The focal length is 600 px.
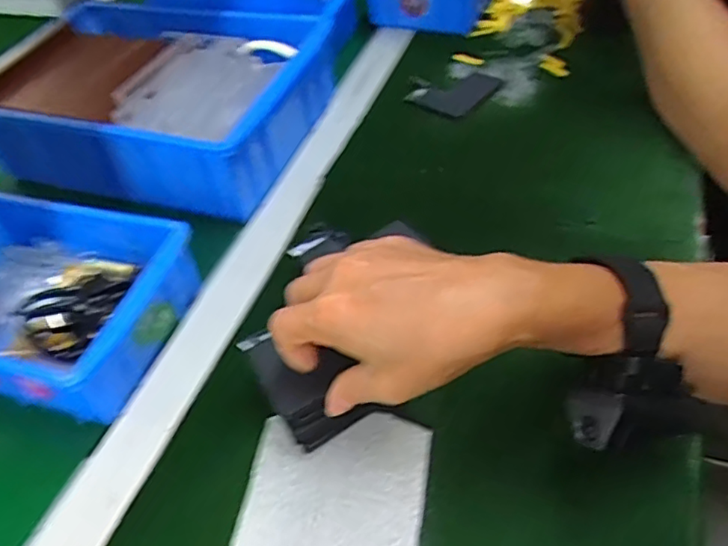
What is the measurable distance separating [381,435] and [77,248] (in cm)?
28.4

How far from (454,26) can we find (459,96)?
12.3 centimetres

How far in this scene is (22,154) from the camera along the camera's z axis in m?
0.535

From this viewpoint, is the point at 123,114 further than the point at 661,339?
Yes

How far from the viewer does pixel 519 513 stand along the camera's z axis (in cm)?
31.6

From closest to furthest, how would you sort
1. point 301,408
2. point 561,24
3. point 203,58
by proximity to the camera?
point 301,408 → point 203,58 → point 561,24

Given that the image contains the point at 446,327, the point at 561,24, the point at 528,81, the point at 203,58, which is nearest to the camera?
the point at 446,327

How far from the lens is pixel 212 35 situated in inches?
22.57

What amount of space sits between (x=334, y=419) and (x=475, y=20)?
523mm

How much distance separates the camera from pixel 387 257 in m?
0.297

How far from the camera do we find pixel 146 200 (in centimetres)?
51.1

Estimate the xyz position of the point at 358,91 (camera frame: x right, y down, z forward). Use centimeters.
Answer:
(-0.6, -18.3, 60.2)

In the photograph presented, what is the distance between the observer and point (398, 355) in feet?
0.915

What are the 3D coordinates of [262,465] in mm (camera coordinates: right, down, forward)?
(-60, 114, 352)

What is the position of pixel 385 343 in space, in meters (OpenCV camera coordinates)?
(0.010, 0.033, 0.279)

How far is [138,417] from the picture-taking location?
38.0 cm

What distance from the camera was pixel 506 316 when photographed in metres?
0.271

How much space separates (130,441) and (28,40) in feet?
1.493

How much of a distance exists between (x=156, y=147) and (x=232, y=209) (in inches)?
2.89

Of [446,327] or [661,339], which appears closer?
[446,327]

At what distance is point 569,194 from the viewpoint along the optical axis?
489mm

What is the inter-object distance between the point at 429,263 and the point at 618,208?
27.0 cm
